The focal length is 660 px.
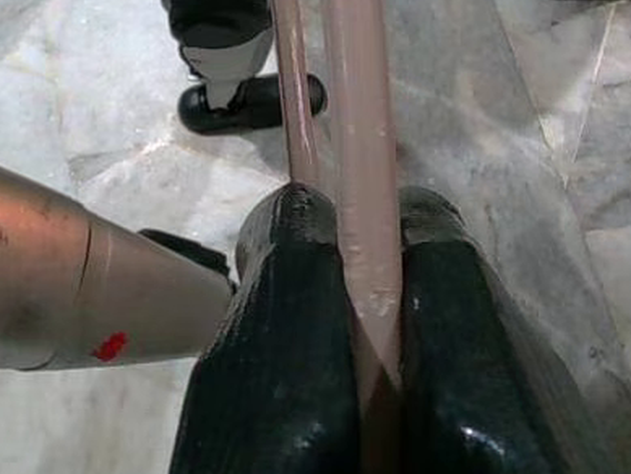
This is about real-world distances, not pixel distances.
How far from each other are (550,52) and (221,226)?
47.3 centimetres

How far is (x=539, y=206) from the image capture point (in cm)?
81.3

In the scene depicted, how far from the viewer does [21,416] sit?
2.678 ft

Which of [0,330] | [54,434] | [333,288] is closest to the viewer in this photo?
[333,288]

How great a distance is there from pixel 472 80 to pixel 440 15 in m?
0.098

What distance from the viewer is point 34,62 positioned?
2.855 ft

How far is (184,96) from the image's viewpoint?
0.815 m

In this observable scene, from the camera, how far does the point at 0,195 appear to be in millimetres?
287

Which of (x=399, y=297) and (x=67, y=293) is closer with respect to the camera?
(x=399, y=297)

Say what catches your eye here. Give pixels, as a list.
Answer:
- hanger bar (346, 31)

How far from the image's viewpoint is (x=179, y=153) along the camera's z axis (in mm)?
840

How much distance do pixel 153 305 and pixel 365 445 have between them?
32.6 cm

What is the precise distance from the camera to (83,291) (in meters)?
0.326

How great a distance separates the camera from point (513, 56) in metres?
0.834

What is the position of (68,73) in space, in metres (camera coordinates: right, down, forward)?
(-0.331, -0.218, 0.865)

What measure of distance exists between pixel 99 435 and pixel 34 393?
3.80 inches

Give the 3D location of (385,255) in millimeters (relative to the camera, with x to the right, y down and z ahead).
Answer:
(7, 2, 68)

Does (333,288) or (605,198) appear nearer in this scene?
(333,288)
